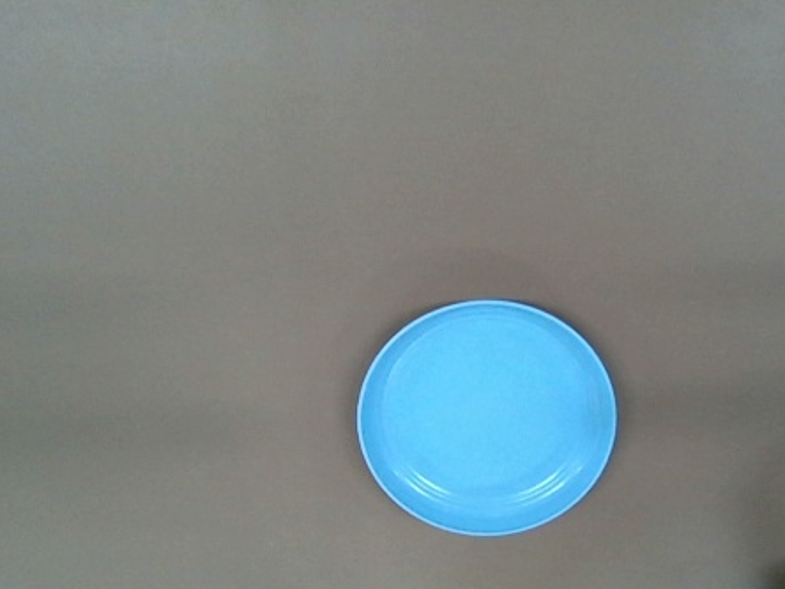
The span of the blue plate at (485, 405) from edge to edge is 0.199 metres.
